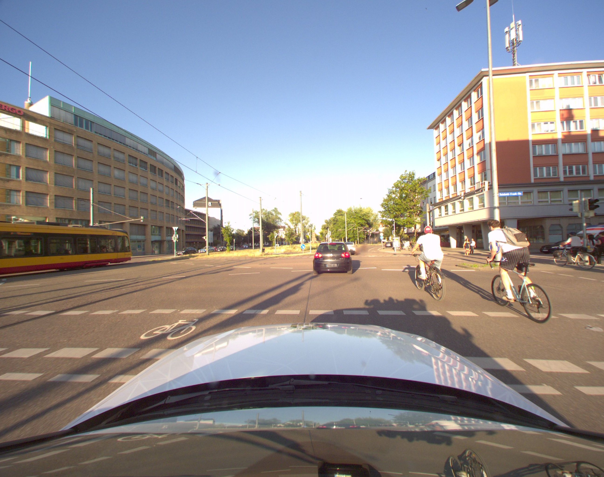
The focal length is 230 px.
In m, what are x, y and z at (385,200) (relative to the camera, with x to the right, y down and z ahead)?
(17.30, -7.86, 49.59)

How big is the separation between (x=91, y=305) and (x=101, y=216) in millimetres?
47847

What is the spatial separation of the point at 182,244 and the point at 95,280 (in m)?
68.8

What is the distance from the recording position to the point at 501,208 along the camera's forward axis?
2806 cm

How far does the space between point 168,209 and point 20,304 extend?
60512 mm

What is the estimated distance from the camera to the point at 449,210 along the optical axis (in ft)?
121

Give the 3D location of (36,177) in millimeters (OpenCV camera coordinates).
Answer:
(-40527, -8885, 33905)

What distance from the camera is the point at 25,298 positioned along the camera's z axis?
673 cm

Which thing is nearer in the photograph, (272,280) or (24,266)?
(272,280)

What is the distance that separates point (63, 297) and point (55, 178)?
44.7m

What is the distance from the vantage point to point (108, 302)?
6.04 meters

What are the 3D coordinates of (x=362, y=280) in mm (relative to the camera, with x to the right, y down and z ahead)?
(2109, 1578, 8407)

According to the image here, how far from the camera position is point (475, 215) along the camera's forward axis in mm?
30912

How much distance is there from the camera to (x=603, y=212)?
27.3 meters

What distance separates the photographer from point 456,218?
116ft

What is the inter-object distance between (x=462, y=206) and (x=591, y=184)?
13.0 m

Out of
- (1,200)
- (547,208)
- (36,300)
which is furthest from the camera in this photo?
(1,200)

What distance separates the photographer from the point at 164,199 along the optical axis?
5738 cm

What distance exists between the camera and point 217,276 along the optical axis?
34.5 ft

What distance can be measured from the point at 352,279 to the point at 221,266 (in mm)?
10361

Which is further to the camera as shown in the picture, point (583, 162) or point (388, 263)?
point (583, 162)

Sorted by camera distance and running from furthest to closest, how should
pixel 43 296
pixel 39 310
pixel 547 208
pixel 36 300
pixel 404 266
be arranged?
pixel 547 208, pixel 404 266, pixel 43 296, pixel 36 300, pixel 39 310

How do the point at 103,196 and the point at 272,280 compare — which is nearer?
the point at 272,280
